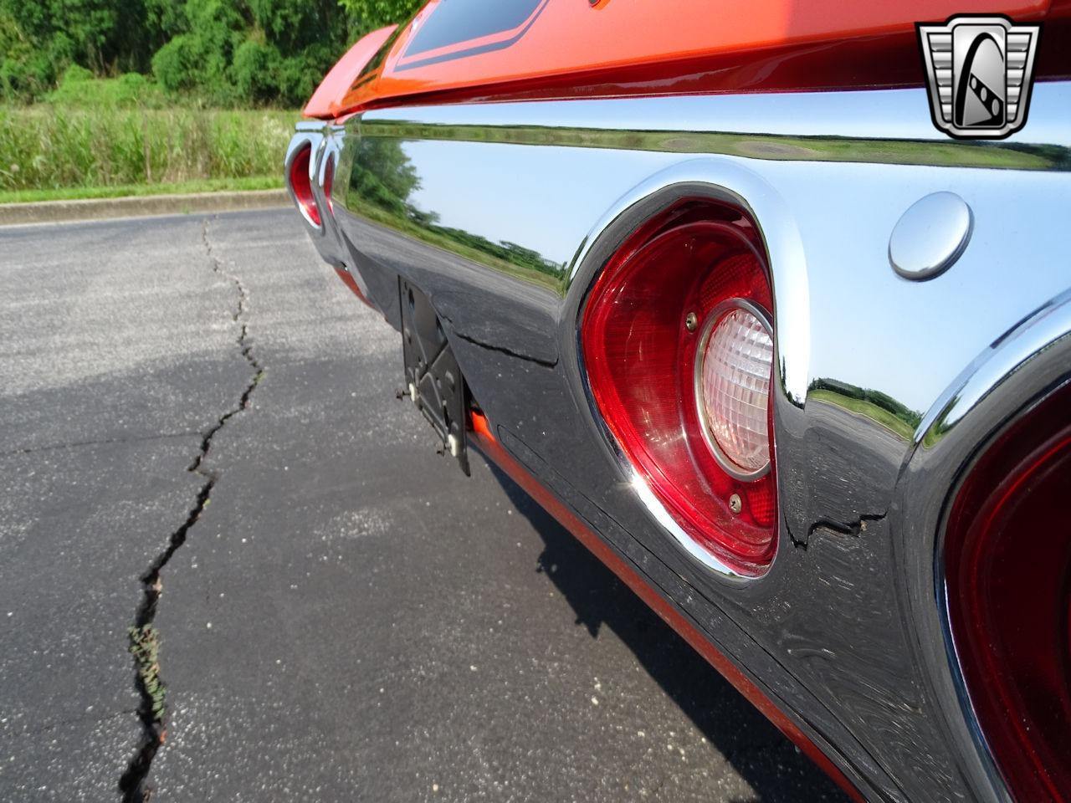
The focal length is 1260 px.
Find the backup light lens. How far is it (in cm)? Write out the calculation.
Location: (737, 390)
Opposite edges: (735, 302), (741, 473)
Size in the image = sqrt((741 - 735)^2 + (473 - 302)^2) = 171 px
Real size ≈ 7.1 cm
Depth = focal length * real size / size in the image = 1260 * 7.1 / 171 = 52.3 cm
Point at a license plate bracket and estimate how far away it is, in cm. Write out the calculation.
Location: (433, 371)
Opposite edges: (405, 279), (467, 474)
Size in the image = sqrt((467 - 405)^2 + (474 - 279)^2) = 205 px
Real size ≈ 12.9 cm
Depth = focal length * real size / size in the image = 1260 * 12.9 / 205 = 79.3 cm
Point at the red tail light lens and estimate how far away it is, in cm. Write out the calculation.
Location: (691, 375)
Opposite edges: (665, 214), (726, 568)
Size in the image = sqrt((726 - 665)^2 + (568 - 214)^2) = 359 px
Real size ≈ 15.3 cm
Depth = focal length * real size / size in the image = 1260 * 15.3 / 359 = 53.7 cm
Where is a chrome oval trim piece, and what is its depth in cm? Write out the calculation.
Location: (783, 303)
Opposite edges: (703, 159), (706, 573)
Size in the image = sqrt((706 - 703)^2 + (573 - 159)^2) = 414 px
Real size ≈ 15.7 cm
Depth = focal length * real size / size in the image = 1260 * 15.7 / 414 = 47.8 cm
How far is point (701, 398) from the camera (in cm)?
54.3
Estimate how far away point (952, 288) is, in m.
0.394
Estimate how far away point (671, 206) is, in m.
0.498
